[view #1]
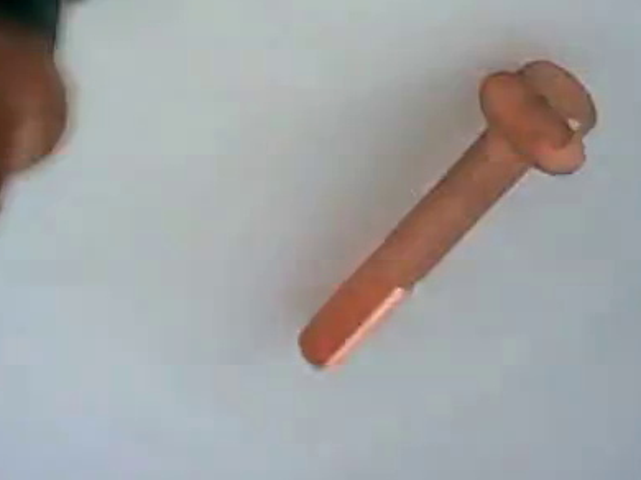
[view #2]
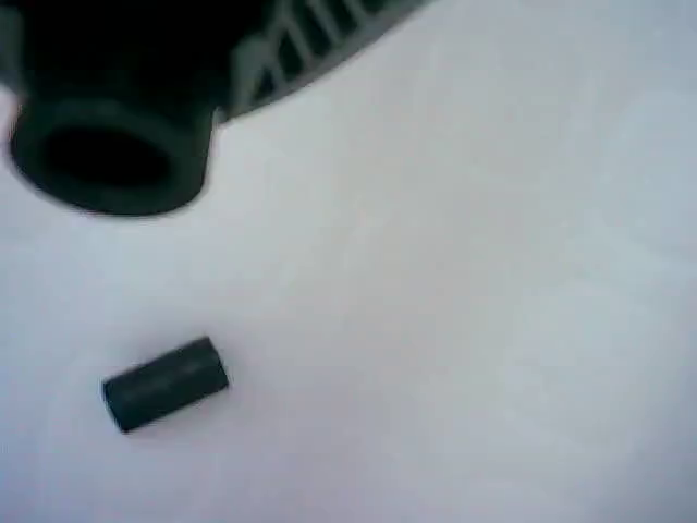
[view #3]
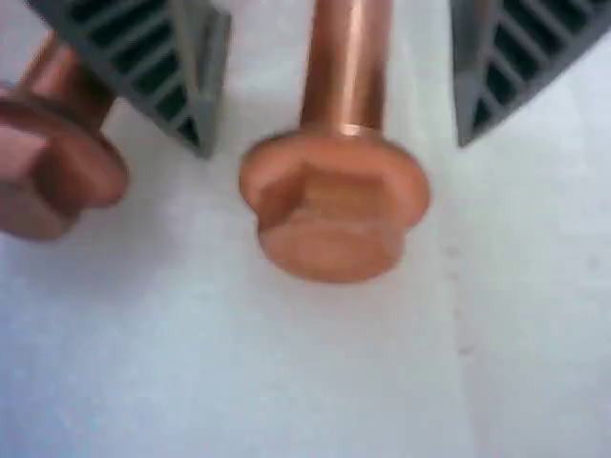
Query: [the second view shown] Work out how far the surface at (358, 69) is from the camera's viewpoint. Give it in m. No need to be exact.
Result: 0.38 m
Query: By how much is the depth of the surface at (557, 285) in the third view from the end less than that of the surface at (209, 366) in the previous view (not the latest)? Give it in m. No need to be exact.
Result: 0.16 m
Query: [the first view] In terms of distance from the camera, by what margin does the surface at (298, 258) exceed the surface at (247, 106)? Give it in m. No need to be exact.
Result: 0.02 m
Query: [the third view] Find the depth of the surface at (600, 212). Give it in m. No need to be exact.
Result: 0.13 m
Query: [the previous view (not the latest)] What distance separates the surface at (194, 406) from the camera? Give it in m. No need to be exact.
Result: 0.33 m
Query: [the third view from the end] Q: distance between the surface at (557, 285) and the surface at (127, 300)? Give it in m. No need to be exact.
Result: 0.08 m
